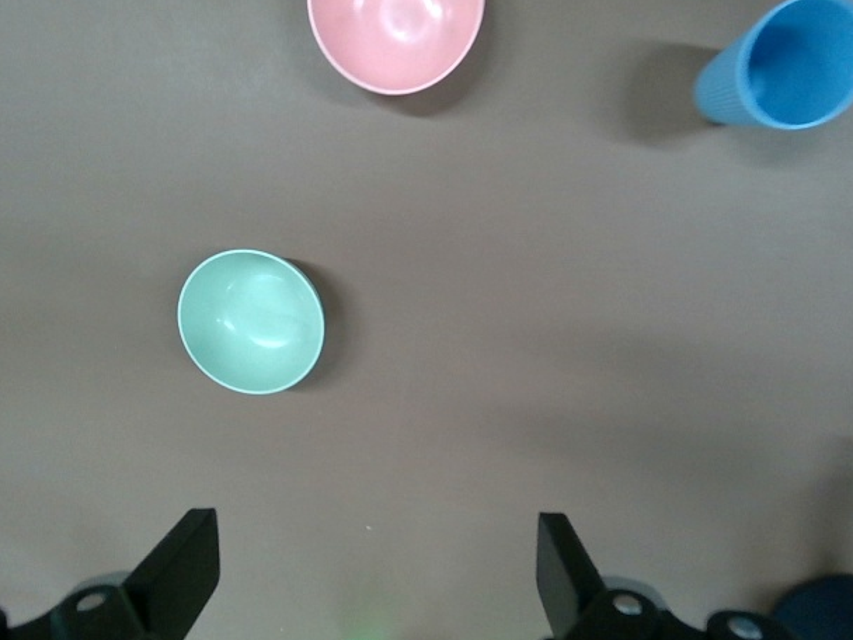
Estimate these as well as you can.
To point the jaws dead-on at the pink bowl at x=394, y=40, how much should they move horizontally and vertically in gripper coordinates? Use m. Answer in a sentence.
The alignment correction needed for the pink bowl at x=394, y=40 in the end effector's frame is 0.007 metres left and 0.269 metres up.
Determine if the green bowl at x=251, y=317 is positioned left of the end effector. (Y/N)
Y
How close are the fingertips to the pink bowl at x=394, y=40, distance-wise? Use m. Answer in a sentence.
From the fingertips, the distance to the pink bowl at x=394, y=40 comes to 0.428 metres.
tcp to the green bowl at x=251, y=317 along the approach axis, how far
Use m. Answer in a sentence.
The forward distance from the fingertips along the gripper's pointing direction to the green bowl at x=251, y=317 is 0.388 metres.
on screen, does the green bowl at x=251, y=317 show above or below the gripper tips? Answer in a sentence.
The green bowl at x=251, y=317 appears above the gripper tips in the image.
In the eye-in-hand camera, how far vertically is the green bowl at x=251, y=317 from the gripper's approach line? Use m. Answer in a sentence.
To line the gripper up with the green bowl at x=251, y=317 in its own frame, it must move 0.024 metres up.
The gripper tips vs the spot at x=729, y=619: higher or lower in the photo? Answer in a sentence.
The gripper tips are higher in the photo.
